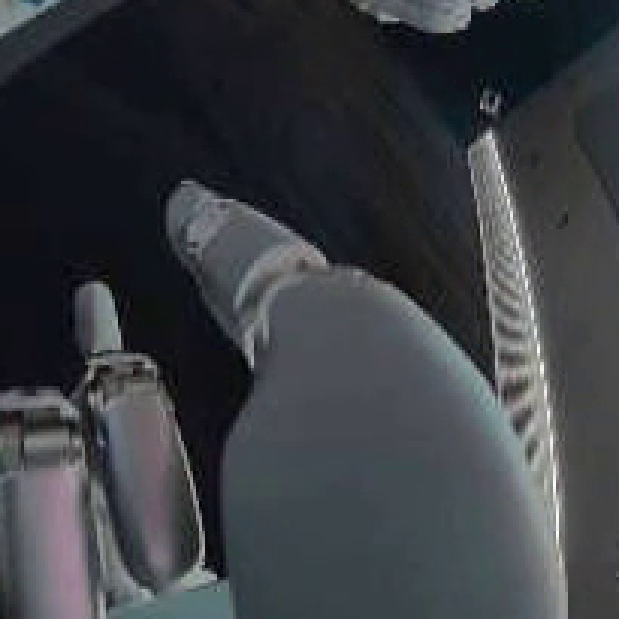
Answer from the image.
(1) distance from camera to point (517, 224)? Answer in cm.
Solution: Looks like 204.5 centimeters.
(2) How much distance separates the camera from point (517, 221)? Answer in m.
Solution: The camera is 2.058 meters from point (517, 221).
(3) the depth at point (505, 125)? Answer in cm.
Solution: Roughly 253.1 centimeters.
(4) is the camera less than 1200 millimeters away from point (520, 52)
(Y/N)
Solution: N.
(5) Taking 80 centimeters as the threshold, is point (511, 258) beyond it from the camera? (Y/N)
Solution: Y.
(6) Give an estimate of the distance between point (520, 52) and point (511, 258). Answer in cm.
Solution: My estimate is 122.7 centimeters.
